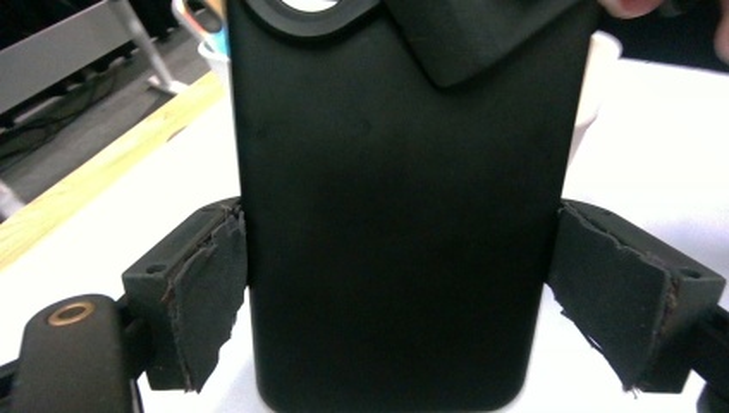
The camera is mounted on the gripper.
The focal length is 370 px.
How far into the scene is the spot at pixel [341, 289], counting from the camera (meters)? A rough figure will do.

0.09

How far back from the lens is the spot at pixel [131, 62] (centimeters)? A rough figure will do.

190

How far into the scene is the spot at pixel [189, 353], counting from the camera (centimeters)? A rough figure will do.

6

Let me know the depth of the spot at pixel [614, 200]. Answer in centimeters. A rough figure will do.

26

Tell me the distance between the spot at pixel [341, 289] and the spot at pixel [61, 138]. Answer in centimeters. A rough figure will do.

197

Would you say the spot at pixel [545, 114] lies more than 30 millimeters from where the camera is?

yep

